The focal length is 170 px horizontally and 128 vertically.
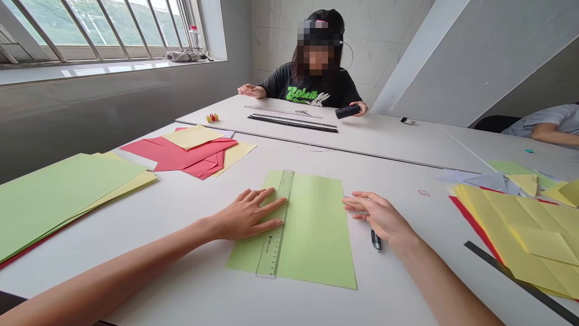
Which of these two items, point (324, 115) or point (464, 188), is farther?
point (324, 115)

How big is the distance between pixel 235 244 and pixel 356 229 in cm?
24.1

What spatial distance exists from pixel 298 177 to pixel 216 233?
0.875 feet

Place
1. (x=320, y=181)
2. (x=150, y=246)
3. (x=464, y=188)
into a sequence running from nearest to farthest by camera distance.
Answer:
(x=150, y=246), (x=320, y=181), (x=464, y=188)

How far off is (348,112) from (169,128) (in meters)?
0.72

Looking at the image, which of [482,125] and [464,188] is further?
[482,125]

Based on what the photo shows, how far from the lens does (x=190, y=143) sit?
1.776 feet

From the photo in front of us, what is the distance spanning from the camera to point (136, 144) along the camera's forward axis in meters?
0.52

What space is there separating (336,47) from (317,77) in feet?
0.55

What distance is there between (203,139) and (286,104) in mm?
600

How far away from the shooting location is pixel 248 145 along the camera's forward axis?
1.903ft

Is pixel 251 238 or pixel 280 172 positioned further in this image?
pixel 280 172

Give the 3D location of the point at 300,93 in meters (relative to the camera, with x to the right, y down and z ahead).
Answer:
(0.064, -0.539, 0.994)

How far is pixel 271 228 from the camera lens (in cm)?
32.1

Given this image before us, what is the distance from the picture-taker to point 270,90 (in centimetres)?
105.0

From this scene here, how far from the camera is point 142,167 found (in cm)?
43.1

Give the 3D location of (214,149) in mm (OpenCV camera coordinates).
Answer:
(-235, -58, 533)

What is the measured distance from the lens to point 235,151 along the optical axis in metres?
0.54

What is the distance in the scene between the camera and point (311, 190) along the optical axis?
1.392 ft

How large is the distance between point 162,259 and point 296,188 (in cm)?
29.2

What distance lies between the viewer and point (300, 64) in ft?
2.77

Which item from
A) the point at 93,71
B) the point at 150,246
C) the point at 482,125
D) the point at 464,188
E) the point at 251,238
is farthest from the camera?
the point at 482,125

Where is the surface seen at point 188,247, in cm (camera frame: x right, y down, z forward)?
(-14.8, 16.6, 24.8)
